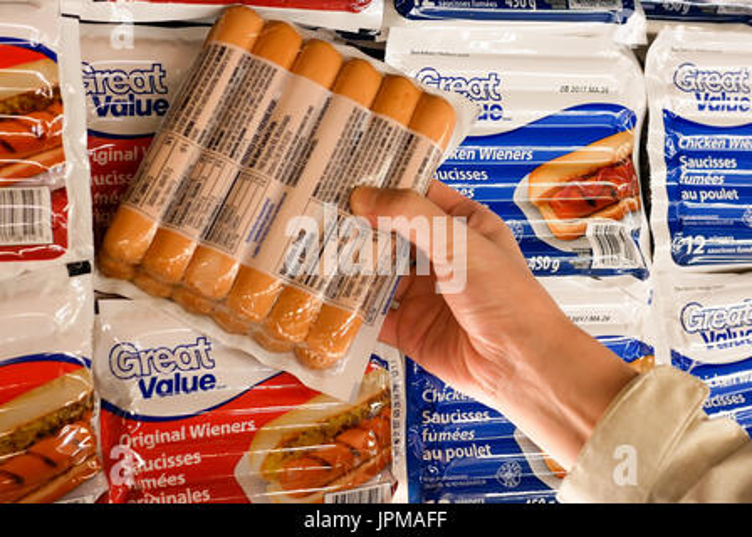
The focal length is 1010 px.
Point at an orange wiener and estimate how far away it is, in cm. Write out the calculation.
Position in the image: (318, 72)
Endpoints: (217, 321), (324, 42)
Size in the image = sqrt((324 - 217)^2 + (321 - 42)^2) = 299 px
Actual size ≈ 13.5 cm
Depth = focal length * actual size / size in the image = 1010 * 13.5 / 299 = 45.6 cm
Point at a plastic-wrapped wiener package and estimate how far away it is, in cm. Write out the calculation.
Position in the image: (229, 422)
Endpoints: (98, 388), (390, 462)
Size in the image = sqrt((390 - 98)^2 + (462 - 388)^2) = 301 px
Actual size ≈ 14.2 cm
Depth = focal length * actual size / size in the image = 1010 * 14.2 / 301 = 47.6 cm
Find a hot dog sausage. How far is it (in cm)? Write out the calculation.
Position in the image: (180, 242)
Endpoints: (150, 292), (291, 27)
Size in the image = sqrt((291 - 150)^2 + (292 - 27)^2) = 300 px
Actual size ≈ 13.3 cm
Depth = focal length * actual size / size in the image = 1010 * 13.3 / 300 = 44.8 cm
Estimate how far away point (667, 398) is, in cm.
40.2
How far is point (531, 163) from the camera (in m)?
0.53
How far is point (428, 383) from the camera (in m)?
0.52
